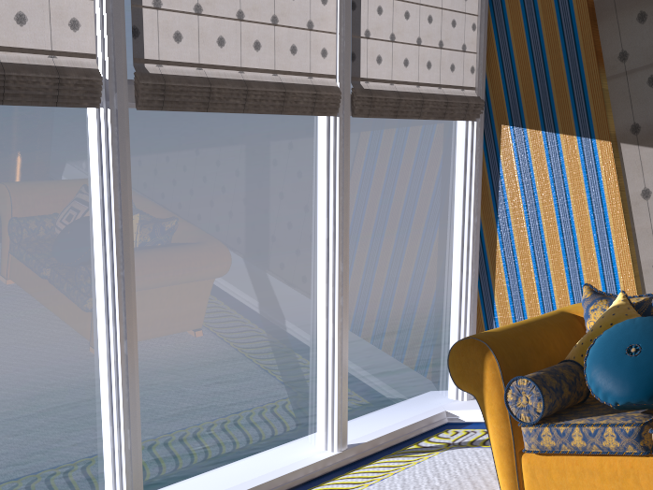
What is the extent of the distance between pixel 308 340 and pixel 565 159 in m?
24.0

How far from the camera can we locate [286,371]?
94.6 feet

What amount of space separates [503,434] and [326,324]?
1.81 metres

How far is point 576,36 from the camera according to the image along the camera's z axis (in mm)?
5480

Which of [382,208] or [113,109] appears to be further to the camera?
[382,208]

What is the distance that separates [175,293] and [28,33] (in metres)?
24.0

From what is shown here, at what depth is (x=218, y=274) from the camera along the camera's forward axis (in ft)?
91.8

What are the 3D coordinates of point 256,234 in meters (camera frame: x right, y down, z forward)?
(-2.35, -0.36, 28.62)

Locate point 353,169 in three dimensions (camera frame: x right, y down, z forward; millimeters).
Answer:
(978, -2722, 30253)

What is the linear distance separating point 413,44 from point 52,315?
860 inches

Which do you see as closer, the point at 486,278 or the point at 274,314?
the point at 486,278

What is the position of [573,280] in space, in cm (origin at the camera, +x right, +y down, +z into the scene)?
(172, 24, 565)

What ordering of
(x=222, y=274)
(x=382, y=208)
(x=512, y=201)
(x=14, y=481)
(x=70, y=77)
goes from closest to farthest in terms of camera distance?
(x=70, y=77) < (x=512, y=201) < (x=14, y=481) < (x=222, y=274) < (x=382, y=208)

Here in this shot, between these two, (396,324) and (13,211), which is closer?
(13,211)

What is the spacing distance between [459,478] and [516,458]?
0.85 m

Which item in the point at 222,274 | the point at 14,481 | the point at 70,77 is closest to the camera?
the point at 70,77

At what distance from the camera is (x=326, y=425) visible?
17.5 feet

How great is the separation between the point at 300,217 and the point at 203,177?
3.61m

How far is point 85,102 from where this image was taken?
12.7 ft

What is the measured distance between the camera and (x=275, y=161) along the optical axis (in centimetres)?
2915

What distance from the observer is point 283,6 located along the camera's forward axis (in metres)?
4.66

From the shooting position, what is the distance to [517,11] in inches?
228

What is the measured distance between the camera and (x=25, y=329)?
2480cm
